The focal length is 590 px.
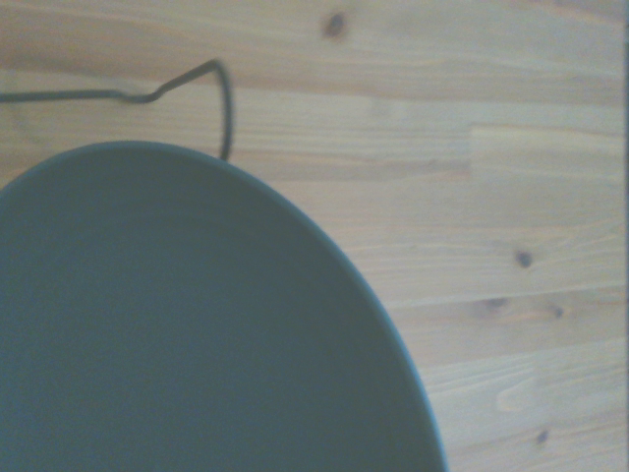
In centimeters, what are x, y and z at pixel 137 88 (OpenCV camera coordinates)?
(-10.8, -9.6, 37.0)

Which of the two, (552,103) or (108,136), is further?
(552,103)

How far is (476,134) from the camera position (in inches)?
19.14

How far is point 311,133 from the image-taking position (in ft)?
1.381

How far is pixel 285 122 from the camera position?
0.412 m

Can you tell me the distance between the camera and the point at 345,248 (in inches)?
16.95

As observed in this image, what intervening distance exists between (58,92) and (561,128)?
0.408m

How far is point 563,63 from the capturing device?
1.732 ft

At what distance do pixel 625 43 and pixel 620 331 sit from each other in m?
0.270

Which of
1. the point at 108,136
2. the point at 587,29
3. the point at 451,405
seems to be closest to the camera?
the point at 108,136

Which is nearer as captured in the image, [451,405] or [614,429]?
[451,405]

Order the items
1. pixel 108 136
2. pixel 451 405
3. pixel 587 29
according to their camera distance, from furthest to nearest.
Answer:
pixel 587 29, pixel 451 405, pixel 108 136

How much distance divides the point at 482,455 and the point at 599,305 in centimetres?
18.1

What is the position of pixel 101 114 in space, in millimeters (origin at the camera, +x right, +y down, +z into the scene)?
(-126, -77, 360)

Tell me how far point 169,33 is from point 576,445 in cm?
47.0

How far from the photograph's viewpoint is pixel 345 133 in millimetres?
433

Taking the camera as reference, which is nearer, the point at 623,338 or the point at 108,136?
the point at 108,136

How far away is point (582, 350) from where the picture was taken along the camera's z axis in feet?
1.746

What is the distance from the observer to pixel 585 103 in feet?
1.769

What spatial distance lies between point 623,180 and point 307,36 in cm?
33.7

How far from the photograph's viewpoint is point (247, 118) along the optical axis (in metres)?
0.400

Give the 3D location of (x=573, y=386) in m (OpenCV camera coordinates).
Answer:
(0.229, 0.126, 0.526)

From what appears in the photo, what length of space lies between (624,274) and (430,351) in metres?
0.229
